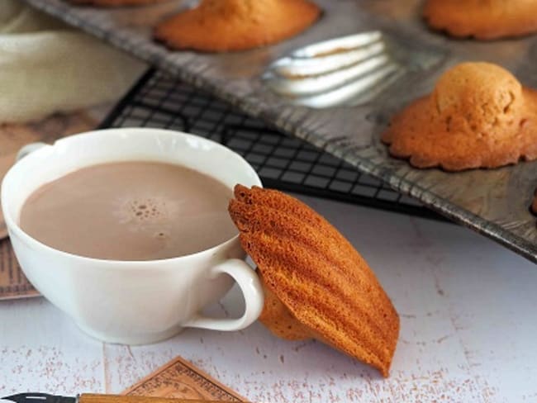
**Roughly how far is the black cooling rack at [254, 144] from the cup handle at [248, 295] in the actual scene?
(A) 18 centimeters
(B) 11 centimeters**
(A) 18 centimeters

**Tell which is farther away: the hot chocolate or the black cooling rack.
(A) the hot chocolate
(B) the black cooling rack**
(B) the black cooling rack

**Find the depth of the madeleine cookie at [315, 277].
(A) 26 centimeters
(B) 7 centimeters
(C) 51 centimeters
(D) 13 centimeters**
(C) 51 centimeters

